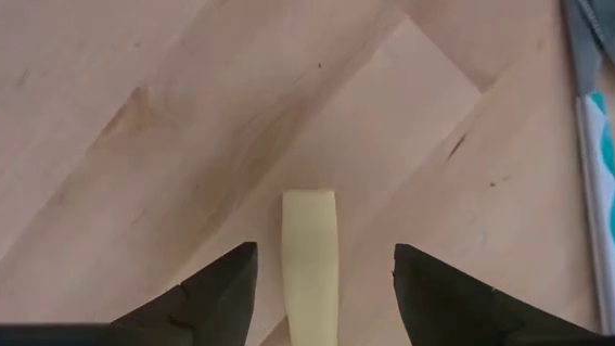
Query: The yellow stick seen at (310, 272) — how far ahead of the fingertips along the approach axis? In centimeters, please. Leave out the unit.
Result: 1.7
